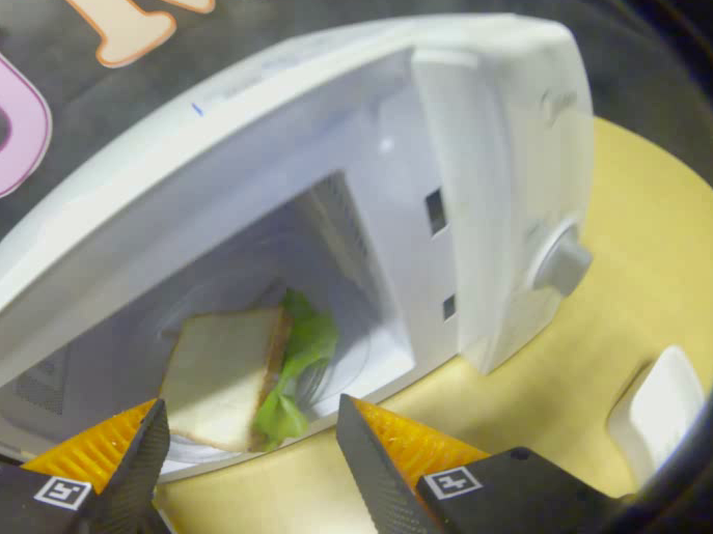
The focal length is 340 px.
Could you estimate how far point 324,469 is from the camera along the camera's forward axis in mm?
225

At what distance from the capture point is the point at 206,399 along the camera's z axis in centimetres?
21.3

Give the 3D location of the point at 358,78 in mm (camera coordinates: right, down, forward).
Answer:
(6, -64, 86)

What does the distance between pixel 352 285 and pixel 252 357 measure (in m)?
0.111

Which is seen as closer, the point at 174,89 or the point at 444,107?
the point at 444,107

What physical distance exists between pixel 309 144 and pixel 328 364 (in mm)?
212

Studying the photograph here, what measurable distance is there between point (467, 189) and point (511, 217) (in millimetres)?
22

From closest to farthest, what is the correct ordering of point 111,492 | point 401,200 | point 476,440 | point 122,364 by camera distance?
point 111,492, point 401,200, point 476,440, point 122,364

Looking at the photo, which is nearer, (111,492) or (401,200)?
(111,492)

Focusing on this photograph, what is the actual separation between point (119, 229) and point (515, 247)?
149 millimetres

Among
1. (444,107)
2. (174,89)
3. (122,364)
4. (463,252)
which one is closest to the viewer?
(444,107)

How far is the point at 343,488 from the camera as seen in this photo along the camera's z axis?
0.209 metres

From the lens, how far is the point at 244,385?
219 millimetres

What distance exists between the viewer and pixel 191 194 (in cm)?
7.7

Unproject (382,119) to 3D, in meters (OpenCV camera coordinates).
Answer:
(0.012, -0.054, 0.100)

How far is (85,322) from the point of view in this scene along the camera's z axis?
7.8 cm

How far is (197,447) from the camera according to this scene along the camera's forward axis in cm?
20.1

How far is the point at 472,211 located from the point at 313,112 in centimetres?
8.4

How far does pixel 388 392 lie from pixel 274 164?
22.4cm

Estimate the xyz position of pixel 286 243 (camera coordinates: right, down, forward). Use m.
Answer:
(-0.076, -0.030, 0.360)

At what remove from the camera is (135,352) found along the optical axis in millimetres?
287

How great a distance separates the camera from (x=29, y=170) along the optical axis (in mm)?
284
